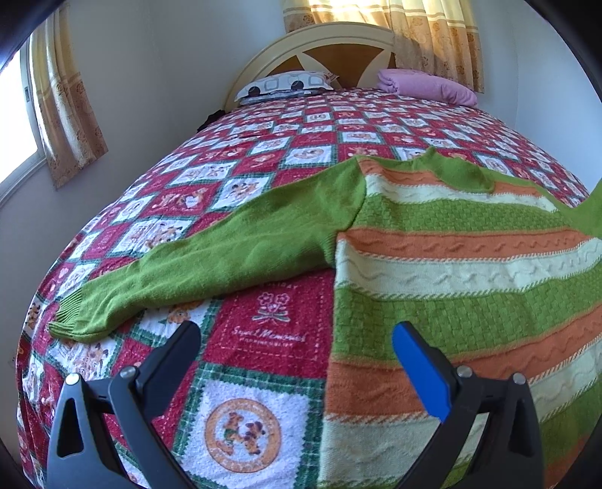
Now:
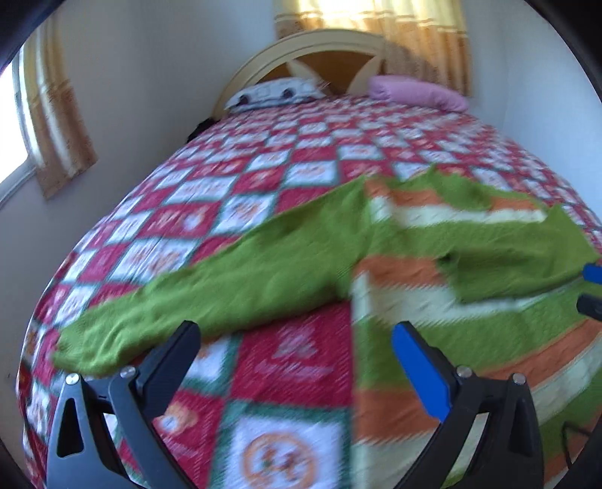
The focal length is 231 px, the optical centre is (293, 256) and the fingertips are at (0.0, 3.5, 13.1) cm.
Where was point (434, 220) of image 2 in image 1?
[428, 198]
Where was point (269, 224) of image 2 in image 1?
[259, 200]
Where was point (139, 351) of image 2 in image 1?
[127, 314]
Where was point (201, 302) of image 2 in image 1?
[186, 269]
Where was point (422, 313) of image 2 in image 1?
[408, 285]
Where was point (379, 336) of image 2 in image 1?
[354, 305]
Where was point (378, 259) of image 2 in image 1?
[364, 231]
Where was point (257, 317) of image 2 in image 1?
[236, 282]
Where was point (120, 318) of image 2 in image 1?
[114, 287]
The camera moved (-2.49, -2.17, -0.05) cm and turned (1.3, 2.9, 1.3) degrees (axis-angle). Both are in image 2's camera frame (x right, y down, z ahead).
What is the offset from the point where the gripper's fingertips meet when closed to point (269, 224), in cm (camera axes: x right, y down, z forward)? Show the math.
Match in image 1: (259, 200)
Lens distortion: small
With the camera's turn undone = (259, 200) rotated by (-1.3, -2.9, -1.3) degrees = (246, 206)
Disparity in x = 246 - 269 = -23 px
Pixels from centre = 246 - 293 = -47 px
Depth = (focal length * move right - pixels from centre * move ahead) / disparity = (231 * (-2.49) - (-47) * (-0.05)) / (-23) = (-575.19 - 2.35) / (-23) = -577.54 / (-23) = 25.1 cm
Right of the camera = (x - centre x) * depth / focal length = (269 - 293) * 25.1 / 231 = -2.6 cm
Down from the camera = (y - centre y) * depth / focal length = (224 - 256) * 25.1 / 231 = -3.5 cm
Offset = (right, down, depth) - fingertips = (-2.6, -3.5, 25.1) - (0.0, 3.5, 13.1) = (-2.6, -7.0, 12.0) cm
If I closed now, would that point be between the fingertips? no
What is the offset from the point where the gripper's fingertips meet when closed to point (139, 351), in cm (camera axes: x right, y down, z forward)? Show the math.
Match in image 1: (127, 314)
Lens distortion: too large to triangulate
Depth ≈ 16.2 cm
Right of the camera ≈ -14.1 cm
Down from the camera ≈ 8.6 cm
Offset = (right, down, depth) - fingertips = (-14.1, 8.6, 16.2) - (0.0, 3.5, 13.1) = (-14.1, 5.1, 3.1) cm
If I closed now, would that point be between the fingertips? no
